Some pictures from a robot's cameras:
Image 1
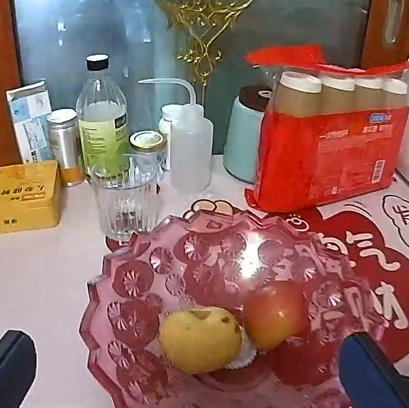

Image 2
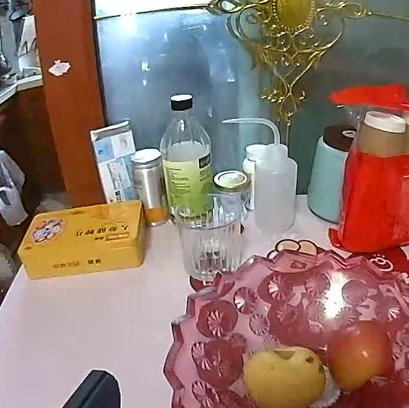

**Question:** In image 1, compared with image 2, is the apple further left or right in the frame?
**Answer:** left

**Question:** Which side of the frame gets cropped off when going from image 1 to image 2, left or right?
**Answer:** right

